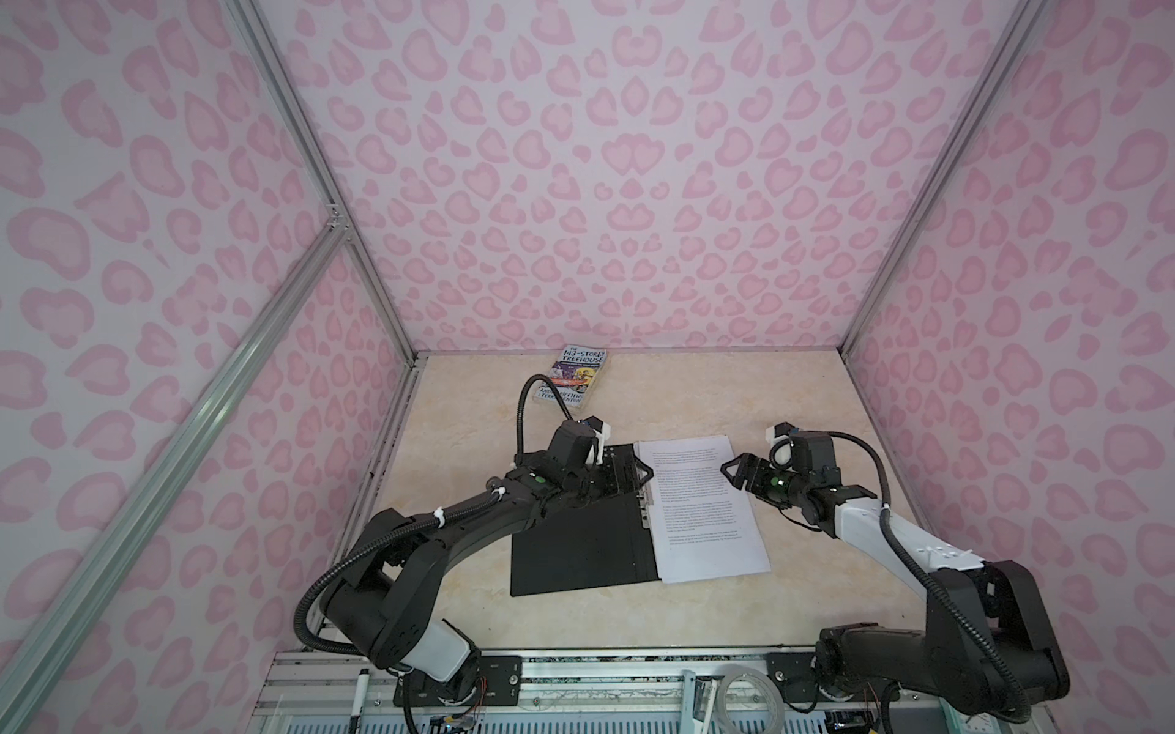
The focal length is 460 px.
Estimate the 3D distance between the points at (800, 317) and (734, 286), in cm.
21.4
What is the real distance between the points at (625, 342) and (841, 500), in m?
0.731
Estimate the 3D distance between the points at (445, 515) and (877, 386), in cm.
109.5
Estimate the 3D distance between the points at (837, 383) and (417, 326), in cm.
110.1
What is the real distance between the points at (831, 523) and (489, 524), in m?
0.465
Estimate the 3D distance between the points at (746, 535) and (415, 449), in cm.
74.3
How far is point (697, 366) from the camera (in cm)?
120.4
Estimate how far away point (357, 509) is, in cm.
100.2
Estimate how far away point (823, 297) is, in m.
1.144
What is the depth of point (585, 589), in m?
0.837
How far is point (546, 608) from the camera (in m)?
0.833
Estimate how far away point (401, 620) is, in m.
0.435
